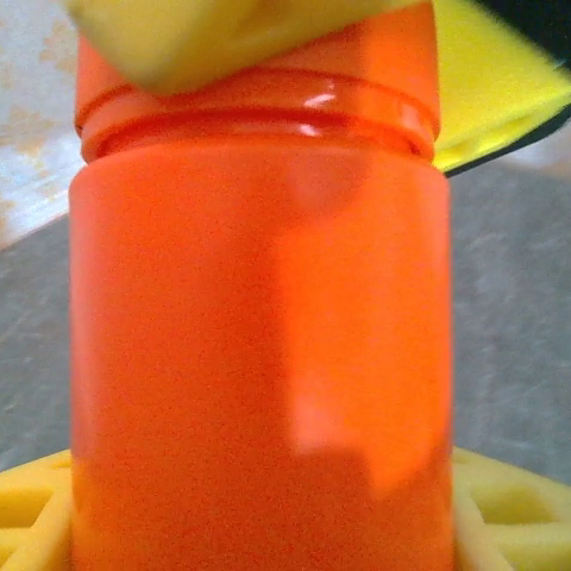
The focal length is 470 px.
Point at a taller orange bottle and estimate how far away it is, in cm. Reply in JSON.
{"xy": [258, 217], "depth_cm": 4.9}
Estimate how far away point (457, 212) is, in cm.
48.9
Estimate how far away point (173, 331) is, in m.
0.050
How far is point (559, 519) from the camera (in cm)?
5.9
